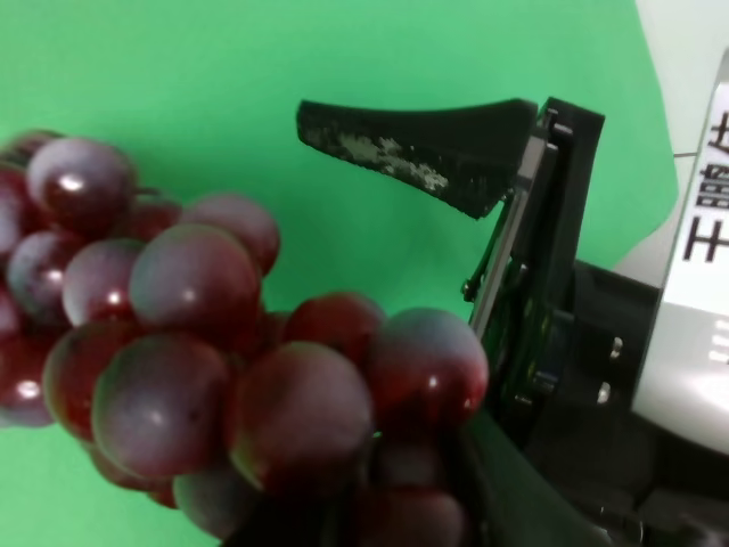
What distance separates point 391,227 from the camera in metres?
0.47

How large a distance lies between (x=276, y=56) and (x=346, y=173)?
0.08 m

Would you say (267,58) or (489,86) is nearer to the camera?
(267,58)

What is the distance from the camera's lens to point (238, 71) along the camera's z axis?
0.40 metres

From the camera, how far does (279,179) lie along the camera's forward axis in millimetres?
421

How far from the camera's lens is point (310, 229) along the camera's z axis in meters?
0.43

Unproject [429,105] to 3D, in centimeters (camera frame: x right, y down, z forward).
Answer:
(4.8, -11.7, 49.4)

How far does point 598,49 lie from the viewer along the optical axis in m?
0.61

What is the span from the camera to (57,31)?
343 millimetres

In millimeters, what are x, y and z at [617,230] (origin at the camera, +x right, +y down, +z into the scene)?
(233, -36, 639)

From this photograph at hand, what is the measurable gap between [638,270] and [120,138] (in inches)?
20.12

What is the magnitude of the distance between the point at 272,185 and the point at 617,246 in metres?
0.36

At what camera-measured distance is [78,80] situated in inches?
13.76

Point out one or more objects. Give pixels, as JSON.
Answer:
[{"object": "grapes", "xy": [228, 365]}]

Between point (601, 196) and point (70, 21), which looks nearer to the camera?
point (70, 21)

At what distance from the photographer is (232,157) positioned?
40.1 centimetres

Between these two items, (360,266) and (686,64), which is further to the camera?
(686,64)

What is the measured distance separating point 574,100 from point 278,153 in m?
0.29
